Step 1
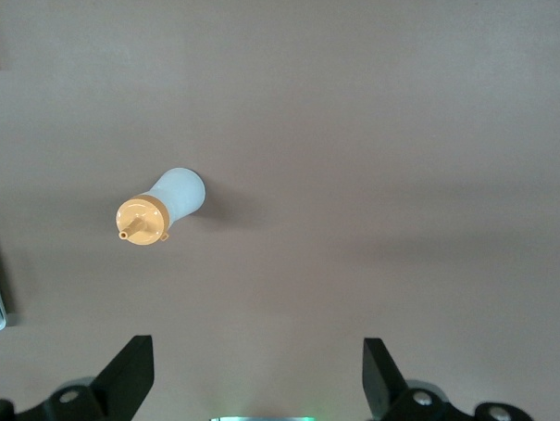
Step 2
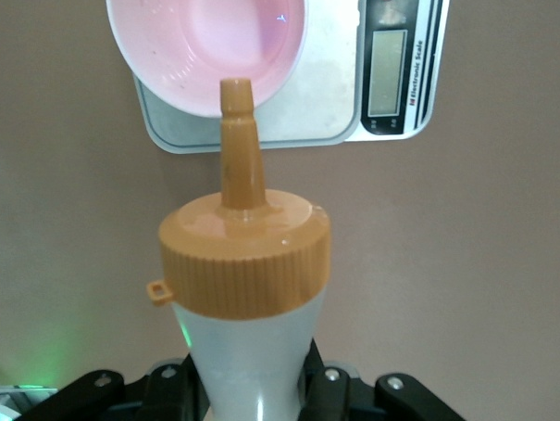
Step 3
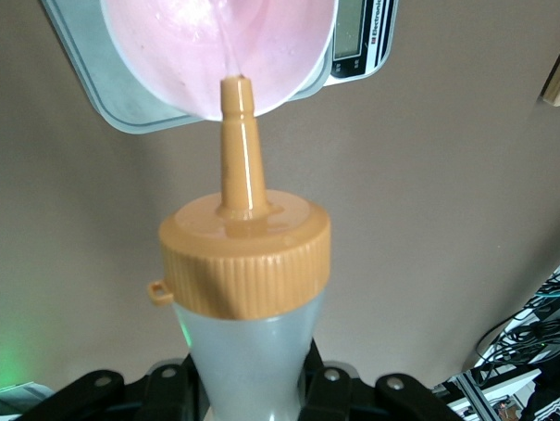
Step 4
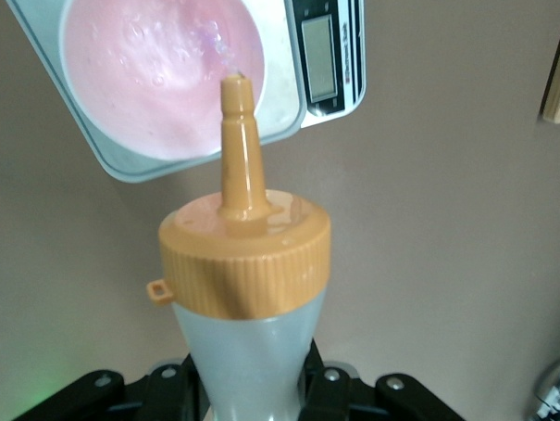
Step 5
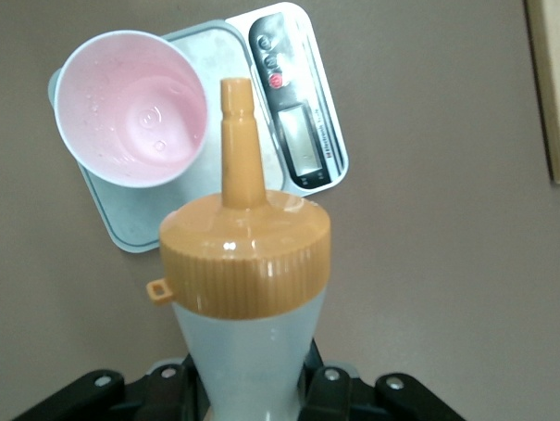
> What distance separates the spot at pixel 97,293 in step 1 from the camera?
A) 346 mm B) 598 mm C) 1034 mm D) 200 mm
B
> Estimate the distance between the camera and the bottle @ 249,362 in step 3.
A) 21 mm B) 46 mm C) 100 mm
C
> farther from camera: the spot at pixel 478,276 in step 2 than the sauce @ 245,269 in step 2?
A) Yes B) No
A
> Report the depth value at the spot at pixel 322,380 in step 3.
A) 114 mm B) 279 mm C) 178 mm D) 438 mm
A
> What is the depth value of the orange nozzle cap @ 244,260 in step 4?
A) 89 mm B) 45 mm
A
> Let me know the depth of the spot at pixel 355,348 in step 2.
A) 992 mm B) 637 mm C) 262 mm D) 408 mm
D
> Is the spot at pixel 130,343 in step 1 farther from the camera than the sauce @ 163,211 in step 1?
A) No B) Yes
A
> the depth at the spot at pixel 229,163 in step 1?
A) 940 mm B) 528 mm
B
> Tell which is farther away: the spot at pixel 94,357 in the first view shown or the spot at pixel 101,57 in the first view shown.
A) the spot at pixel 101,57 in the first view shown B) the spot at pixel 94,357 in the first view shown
B
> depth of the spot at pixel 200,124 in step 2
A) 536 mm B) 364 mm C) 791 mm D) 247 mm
D
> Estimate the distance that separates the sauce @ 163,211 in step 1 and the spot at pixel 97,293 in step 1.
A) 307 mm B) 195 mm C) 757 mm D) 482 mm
A
